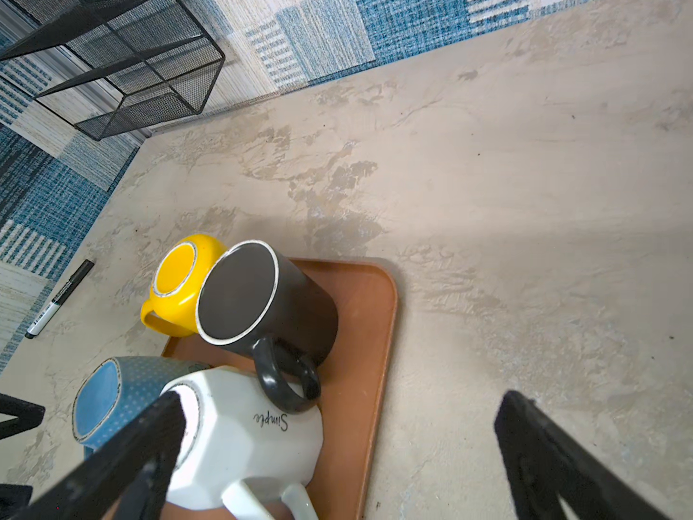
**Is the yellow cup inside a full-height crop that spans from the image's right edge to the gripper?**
no

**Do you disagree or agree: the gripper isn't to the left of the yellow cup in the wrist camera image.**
agree

